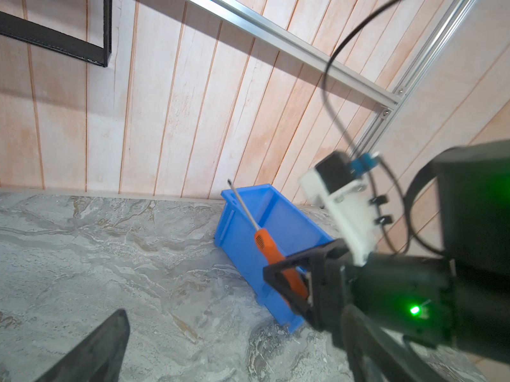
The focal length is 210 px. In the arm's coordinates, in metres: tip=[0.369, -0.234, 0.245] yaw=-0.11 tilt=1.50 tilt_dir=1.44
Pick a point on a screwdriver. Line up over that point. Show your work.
Screwdriver: at (263, 239)
Going straight down, the gripper lands: below the image
Error right in the image ≈ 0.064 m
Error up in the image ≈ 0.149 m
Image right, in the arm's axes = (cos(yaw), sin(yaw)) = (cos(-0.11), sin(-0.11)) = (0.994, -0.110)
Image up, in the arm's axes = (-sin(yaw), cos(yaw)) = (0.110, 0.994)
Move = error right × image right + error up × image up = 0.064 × (0.994, -0.110) + 0.149 × (0.110, 0.994) = (0.080, 0.141) m
New position = tip + move = (0.369, -0.234) + (0.080, 0.141) = (0.449, -0.093) m
Distance to move = √(0.080² + 0.141²) = 0.162 m
Already lined up (within 0.02 m)? 0.162 ≥ 0.02, so no
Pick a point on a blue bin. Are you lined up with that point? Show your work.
Blue bin: at (297, 234)
Going straight down, the gripper lands: below the image
Error right in the image ≈ 0.199 m
Error up in the image ≈ 0.306 m
Image right, in the arm's axes = (cos(yaw), sin(yaw)) = (cos(-0.11), sin(-0.11)) = (0.994, -0.110)
Image up, in the arm's axes = (-sin(yaw), cos(yaw)) = (0.110, 0.994)
Move = error right × image right + error up × image up = 0.199 × (0.994, -0.110) + 0.306 × (0.110, 0.994) = (0.231, 0.282) m
New position = tip + move = (0.369, -0.234) + (0.231, 0.282) = (0.600, 0.048) m
Distance to move = √(0.231² + 0.282²) = 0.365 m
Lined up (within 0.02 m)? 0.365 ≥ 0.02, so no
